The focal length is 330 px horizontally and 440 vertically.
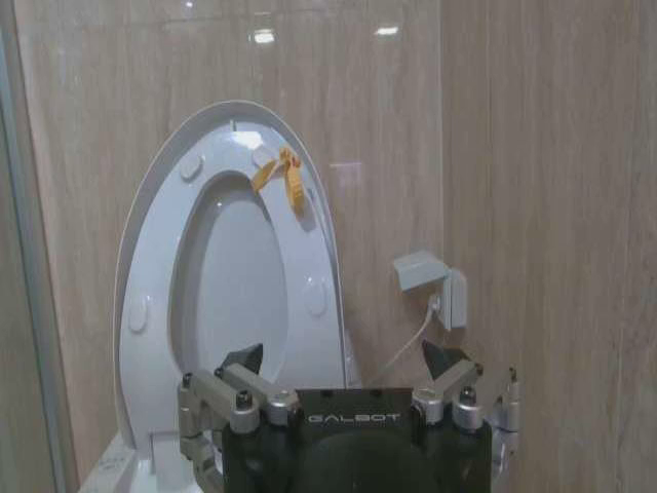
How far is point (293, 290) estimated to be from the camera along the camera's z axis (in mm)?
545

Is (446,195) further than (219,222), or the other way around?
(446,195)

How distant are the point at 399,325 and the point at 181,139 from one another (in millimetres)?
639

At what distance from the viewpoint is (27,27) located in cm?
83.5

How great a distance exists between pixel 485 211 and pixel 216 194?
1.723ft

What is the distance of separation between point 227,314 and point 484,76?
60.6 cm

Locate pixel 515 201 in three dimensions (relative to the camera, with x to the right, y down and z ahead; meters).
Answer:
(0.315, -0.064, 0.566)

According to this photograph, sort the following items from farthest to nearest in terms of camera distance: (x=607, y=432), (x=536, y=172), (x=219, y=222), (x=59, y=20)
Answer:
(x=59, y=20)
(x=219, y=222)
(x=536, y=172)
(x=607, y=432)

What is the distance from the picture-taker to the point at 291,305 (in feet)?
1.772

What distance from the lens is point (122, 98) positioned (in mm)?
851

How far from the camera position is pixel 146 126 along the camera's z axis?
0.857 metres

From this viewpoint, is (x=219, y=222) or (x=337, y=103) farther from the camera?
(x=337, y=103)

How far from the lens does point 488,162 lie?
0.655m

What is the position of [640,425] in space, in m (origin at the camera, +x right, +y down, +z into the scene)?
(0.333, 0.141, 0.357)

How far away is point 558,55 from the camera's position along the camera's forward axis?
0.456 m

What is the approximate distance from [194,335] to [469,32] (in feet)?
2.368

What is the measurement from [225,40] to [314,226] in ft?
1.731

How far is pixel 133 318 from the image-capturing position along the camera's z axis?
544 millimetres

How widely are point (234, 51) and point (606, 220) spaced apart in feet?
2.681

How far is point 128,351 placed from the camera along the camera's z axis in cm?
54.0

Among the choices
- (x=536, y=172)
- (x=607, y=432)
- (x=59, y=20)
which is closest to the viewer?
(x=607, y=432)

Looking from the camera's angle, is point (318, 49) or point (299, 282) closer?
point (299, 282)

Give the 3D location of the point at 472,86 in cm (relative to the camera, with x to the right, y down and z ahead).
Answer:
(30.1, -26.3, 70.6)
